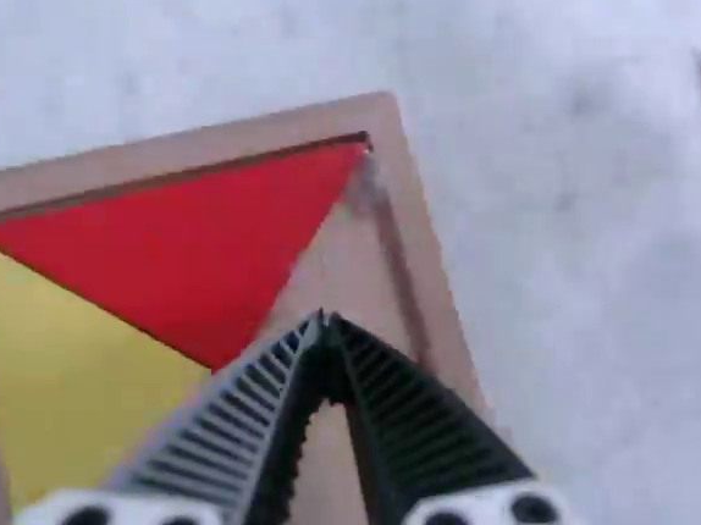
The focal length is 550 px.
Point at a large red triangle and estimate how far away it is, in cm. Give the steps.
Pixel: (188, 244)
Endpoints: (169, 180), (211, 367)
Span in the image = sqrt((211 - 169)^2 + (367 - 180)^2) = 192 px
Actual span ≈ 4.8 cm
Depth = focal length * actual span / span in the image = 550 * 4.8 / 192 = 13.8 cm
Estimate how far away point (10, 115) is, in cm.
14.0
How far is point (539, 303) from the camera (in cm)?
15.3
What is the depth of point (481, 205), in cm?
15.4
